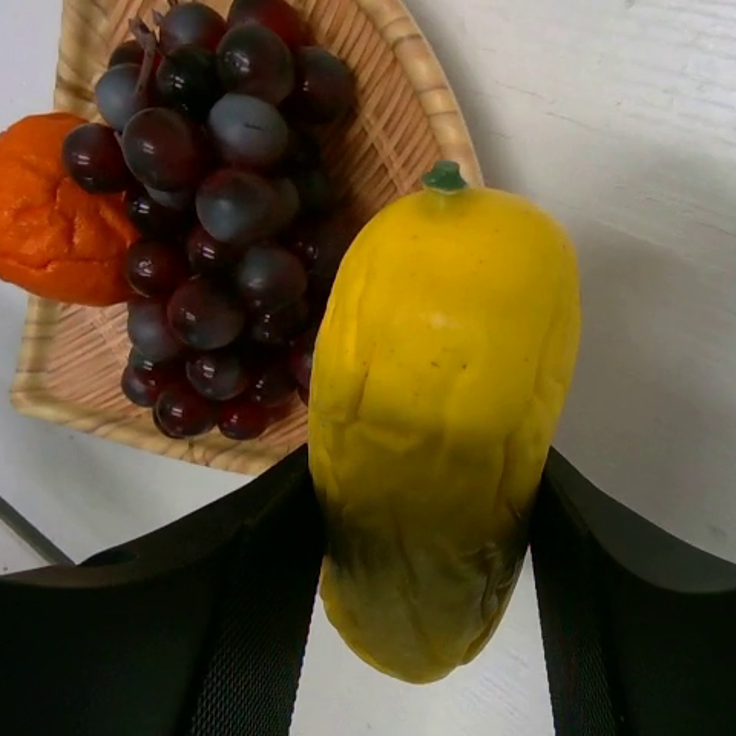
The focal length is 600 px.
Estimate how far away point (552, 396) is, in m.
0.096
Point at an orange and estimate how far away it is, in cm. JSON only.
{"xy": [51, 238], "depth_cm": 18.8}
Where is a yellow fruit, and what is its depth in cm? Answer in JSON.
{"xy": [446, 345], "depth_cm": 8.7}
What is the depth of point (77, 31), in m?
0.208
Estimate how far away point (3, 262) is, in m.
0.193
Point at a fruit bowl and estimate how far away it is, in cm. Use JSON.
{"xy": [405, 126], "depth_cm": 17.2}
